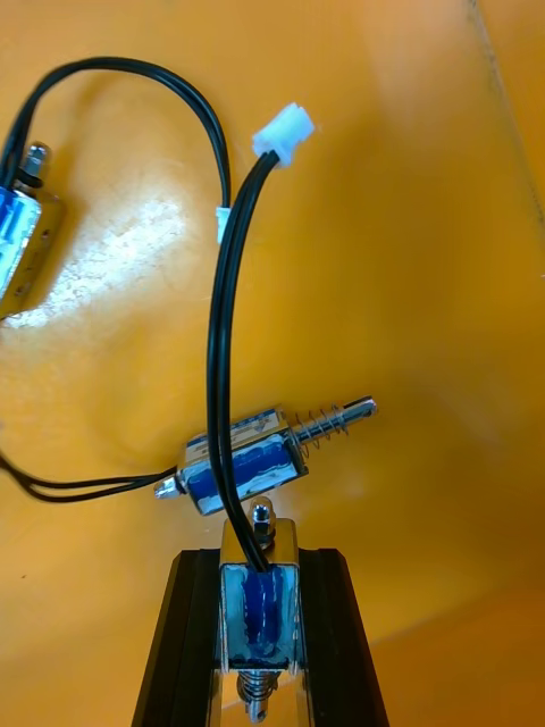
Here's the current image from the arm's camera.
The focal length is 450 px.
1. distance from camera to the point at (523, 70)?
0.099 metres.
2. Depth to the point at (207, 469), please.
0.109 metres.
3. If I'm looking through this camera, how far away is the point at (86, 482)?
0.127 metres.
4. Straight-line distance, the point at (142, 429) to the point at (207, 469)?
0.025 metres.
5. What is the distance between the camera and the point at (27, 379)?
0.117 metres.
6. Give the depth of the point at (282, 185) relative to the camera.
0.105 metres.
7. What distance is there between the point at (135, 243) and the point at (523, 70)?
0.097 metres.
